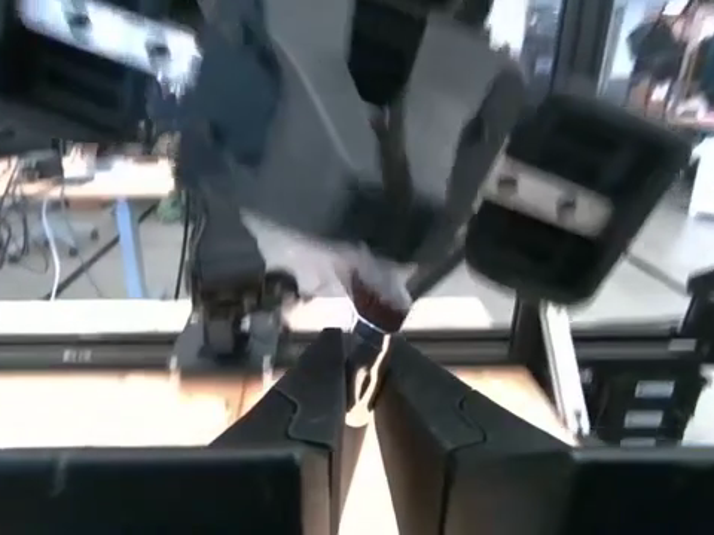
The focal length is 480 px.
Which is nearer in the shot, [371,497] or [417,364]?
[417,364]

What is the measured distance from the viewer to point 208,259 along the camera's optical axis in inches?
19.53

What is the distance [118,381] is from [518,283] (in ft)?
1.699

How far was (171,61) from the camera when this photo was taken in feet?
0.408

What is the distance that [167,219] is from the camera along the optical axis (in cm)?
361.0

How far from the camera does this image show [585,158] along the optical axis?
14.5cm

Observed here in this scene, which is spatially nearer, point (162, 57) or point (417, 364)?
point (417, 364)

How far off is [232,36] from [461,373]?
53.2 centimetres

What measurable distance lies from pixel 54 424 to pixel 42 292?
2675 mm

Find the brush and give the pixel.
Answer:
[359,400]

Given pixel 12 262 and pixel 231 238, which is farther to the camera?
pixel 12 262

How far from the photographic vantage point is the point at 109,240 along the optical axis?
337.7 centimetres

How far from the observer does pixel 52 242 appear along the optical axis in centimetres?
297.1

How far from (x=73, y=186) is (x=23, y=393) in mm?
1500

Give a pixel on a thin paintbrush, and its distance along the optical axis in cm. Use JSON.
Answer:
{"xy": [366, 341], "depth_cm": 9.1}

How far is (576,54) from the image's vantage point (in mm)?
463

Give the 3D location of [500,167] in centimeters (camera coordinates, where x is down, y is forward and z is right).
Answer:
(-2.9, 14.5, 4.1)

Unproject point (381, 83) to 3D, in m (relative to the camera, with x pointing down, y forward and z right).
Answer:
(-0.051, 0.134, 0.006)

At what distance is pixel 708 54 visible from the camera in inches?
166.54
